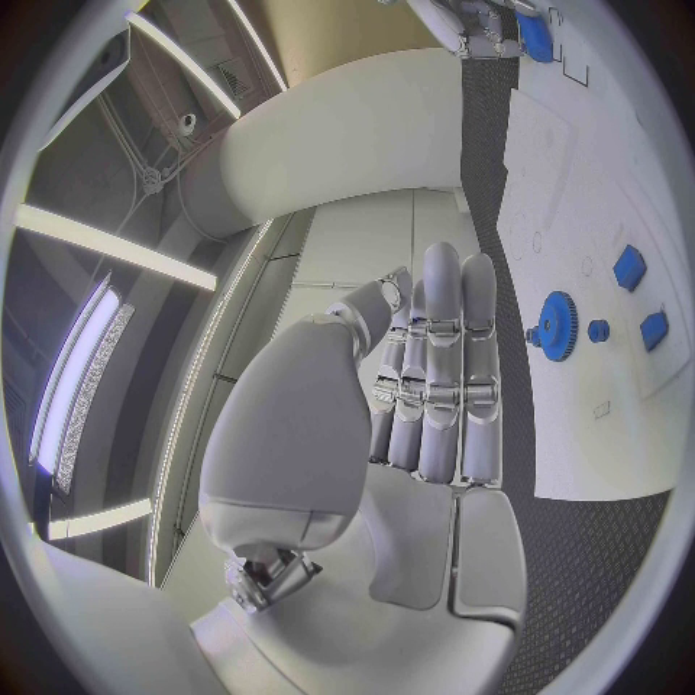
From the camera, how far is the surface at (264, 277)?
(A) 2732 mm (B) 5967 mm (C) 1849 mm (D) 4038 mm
C
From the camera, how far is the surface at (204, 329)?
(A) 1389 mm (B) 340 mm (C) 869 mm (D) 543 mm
A
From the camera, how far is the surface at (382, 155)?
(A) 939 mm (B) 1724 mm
A
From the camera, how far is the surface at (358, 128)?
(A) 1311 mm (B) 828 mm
B
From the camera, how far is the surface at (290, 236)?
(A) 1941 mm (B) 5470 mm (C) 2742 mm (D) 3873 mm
A
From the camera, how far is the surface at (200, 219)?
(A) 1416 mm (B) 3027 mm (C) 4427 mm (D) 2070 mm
A
